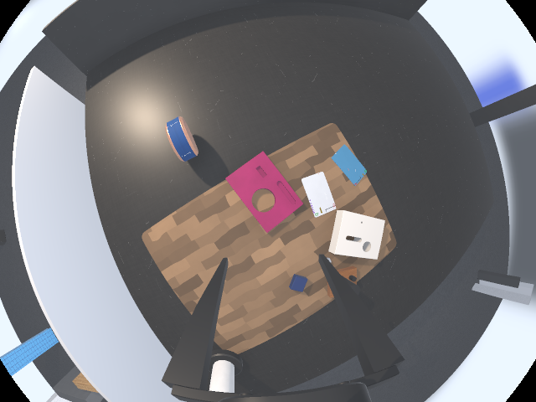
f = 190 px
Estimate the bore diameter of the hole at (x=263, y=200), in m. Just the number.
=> 0.046
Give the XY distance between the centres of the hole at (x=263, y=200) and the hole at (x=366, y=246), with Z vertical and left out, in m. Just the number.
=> 0.243
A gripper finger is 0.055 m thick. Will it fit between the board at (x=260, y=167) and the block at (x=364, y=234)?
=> Yes.
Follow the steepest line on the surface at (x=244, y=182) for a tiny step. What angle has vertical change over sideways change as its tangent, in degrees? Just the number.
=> 0
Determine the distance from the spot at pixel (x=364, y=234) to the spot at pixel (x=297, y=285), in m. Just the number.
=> 0.177
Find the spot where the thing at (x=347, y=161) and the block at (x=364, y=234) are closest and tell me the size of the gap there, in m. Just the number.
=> 0.064
